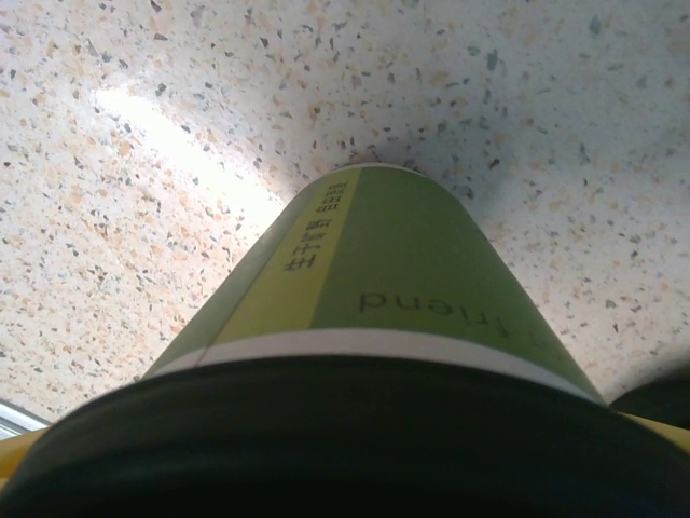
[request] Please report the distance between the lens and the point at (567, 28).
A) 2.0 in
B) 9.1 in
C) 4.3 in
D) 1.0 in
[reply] C)
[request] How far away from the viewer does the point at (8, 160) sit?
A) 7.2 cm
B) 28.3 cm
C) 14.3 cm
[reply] C)
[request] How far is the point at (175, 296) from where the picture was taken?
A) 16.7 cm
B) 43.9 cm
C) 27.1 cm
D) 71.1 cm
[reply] A)
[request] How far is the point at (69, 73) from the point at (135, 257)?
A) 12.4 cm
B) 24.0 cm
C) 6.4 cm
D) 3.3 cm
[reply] C)
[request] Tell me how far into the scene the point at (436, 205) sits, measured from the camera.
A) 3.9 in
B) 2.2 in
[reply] A)
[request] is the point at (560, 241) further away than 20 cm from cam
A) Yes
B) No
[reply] B)
